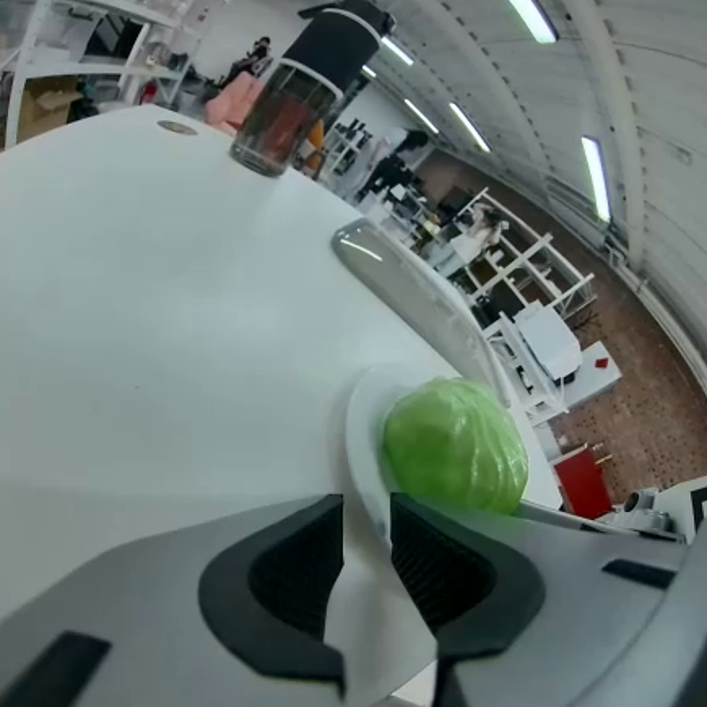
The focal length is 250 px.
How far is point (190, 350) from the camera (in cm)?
10.0
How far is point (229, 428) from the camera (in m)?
0.095
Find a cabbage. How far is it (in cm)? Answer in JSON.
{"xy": [455, 447], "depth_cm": 9.4}
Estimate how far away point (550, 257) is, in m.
3.162
